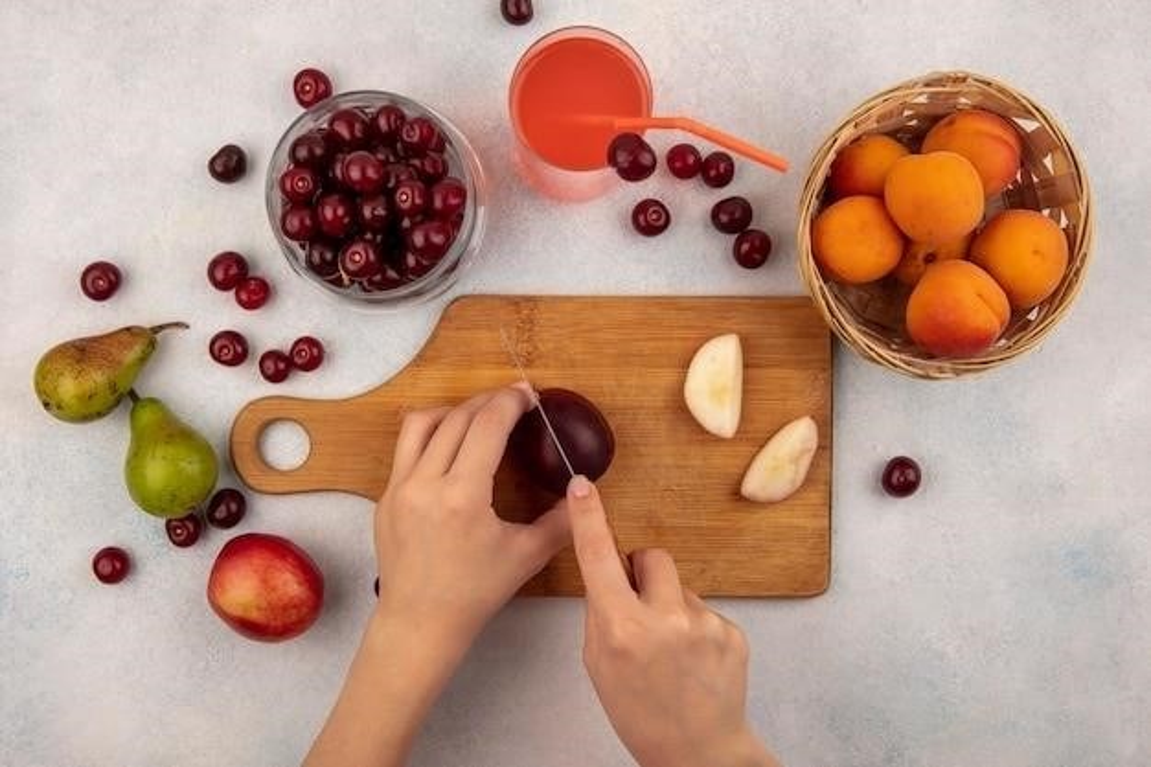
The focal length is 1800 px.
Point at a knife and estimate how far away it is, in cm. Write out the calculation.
Pixel: (561, 451)
Edge pixels: (501, 328), (637, 589)
Size in the image = sqrt((637 - 501)**2 + (589 - 328)**2) = 294 px
Real size ~ 15.9 cm
Distance = focal length * real size / size in the image = 1800 * 15.9 / 294 = 97.3 cm
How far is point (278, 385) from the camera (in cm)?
106.6
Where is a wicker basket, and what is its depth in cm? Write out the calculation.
Pixel: (1030, 190)
Edge pixels: (868, 359), (1026, 98)
Size in the image = sqrt((1026 - 868)**2 + (359 - 98)**2) = 305 px
Real size ~ 16.8 cm
Distance = focal length * real size / size in the image = 1800 * 16.8 / 305 = 99.1 cm
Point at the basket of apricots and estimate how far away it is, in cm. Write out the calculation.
Pixel: (945, 227)
Edge pixels: (883, 363), (1008, 87)
Size in the image = sqrt((1008 - 883)**2 + (363 - 87)**2) = 303 px
Real size ~ 16.4 cm
Distance = focal length * real size / size in the image = 1800 * 16.4 / 303 = 97.4 cm
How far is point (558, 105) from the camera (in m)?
1.033
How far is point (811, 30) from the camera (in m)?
1.063
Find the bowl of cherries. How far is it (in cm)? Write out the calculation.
Pixel: (376, 199)
Edge pixels: (285, 133), (466, 265)
Size in the image = sqrt((466 - 285)**2 + (265 - 133)**2) = 224 px
Real size ~ 12.3 cm
Distance = focal length * real size / size in the image = 1800 * 12.3 / 224 = 98.8 cm
